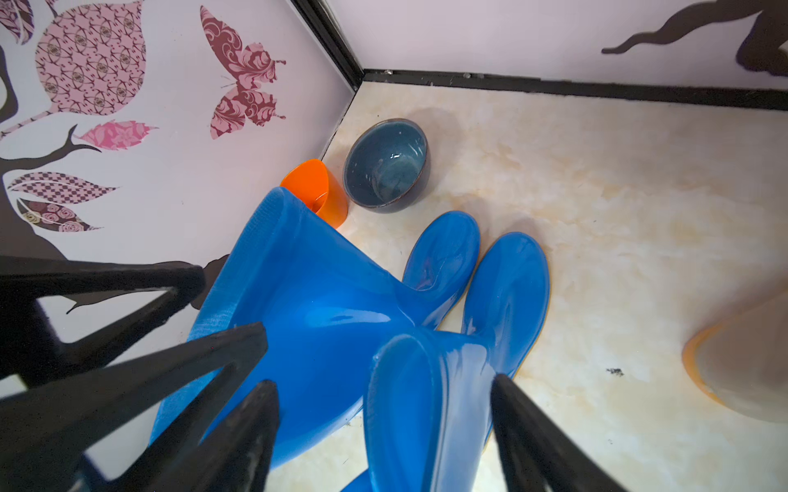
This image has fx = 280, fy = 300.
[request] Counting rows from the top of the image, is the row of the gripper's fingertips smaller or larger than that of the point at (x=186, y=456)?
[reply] smaller
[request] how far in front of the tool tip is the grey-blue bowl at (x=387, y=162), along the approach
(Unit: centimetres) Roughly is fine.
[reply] 41 centimetres
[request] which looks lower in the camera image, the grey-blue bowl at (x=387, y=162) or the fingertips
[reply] the fingertips
